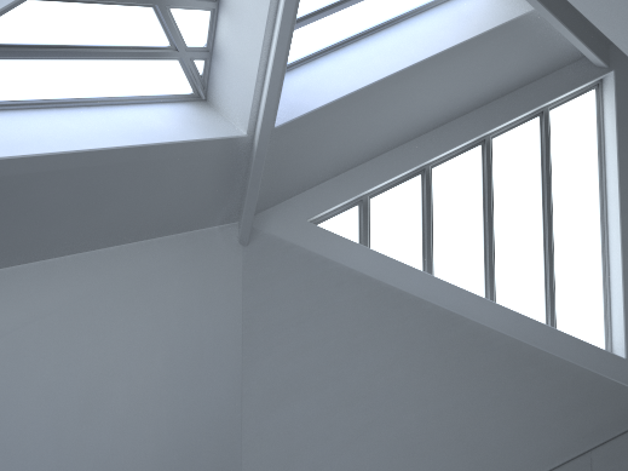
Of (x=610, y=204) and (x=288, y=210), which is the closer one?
(x=288, y=210)

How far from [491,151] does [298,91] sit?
4.95 metres

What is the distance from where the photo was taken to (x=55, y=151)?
46.9 feet

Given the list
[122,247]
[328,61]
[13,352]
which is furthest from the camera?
[328,61]

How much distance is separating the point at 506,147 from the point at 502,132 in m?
0.30

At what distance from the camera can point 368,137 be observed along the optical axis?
19755 millimetres

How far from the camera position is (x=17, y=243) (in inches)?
587

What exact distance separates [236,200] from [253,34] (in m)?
3.41

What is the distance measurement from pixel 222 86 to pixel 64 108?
9.83ft

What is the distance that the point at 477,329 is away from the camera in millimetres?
20141

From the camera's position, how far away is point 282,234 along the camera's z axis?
64.3 ft

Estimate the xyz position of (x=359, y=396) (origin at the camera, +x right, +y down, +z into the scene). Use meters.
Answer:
(0.84, 2.92, 19.32)

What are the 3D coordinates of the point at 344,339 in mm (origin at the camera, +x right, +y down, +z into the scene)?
(552, 1898, 19478)

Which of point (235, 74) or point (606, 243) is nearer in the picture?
point (235, 74)

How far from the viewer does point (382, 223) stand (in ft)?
68.2

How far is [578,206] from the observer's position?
71.8ft

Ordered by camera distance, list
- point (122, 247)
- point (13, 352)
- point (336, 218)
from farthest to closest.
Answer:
1. point (336, 218)
2. point (122, 247)
3. point (13, 352)

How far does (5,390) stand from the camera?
14479mm

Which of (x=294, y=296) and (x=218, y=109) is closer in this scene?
(x=218, y=109)

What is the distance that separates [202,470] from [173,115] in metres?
5.82

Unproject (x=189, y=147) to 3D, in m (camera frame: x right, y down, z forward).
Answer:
(-1.91, -1.34, 16.60)

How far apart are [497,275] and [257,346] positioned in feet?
17.2

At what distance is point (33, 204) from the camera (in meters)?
14.6
